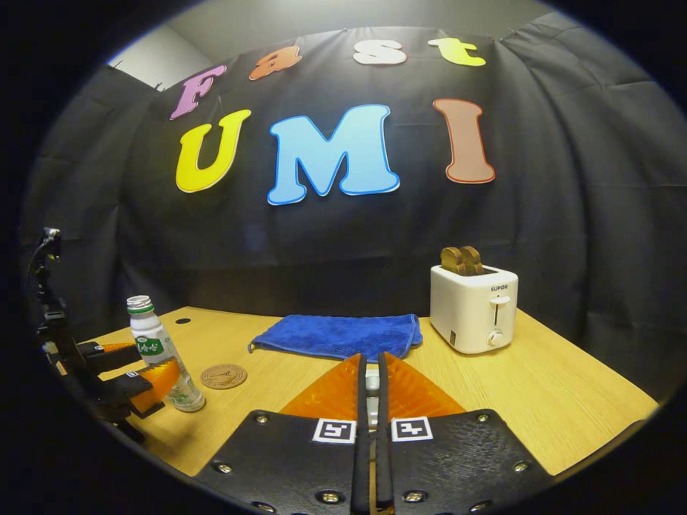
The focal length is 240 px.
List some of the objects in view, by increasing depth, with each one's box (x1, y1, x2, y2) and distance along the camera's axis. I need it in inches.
1. round wooden coaster: [201, 364, 247, 389], 12.0 in
2. white toaster: [430, 265, 518, 354], 14.3 in
3. blue towel: [248, 314, 422, 363], 17.8 in
4. yellow letter: [176, 110, 251, 193], 22.8 in
5. blue letter: [268, 104, 399, 205], 23.0 in
6. orange letter: [433, 99, 495, 183], 23.1 in

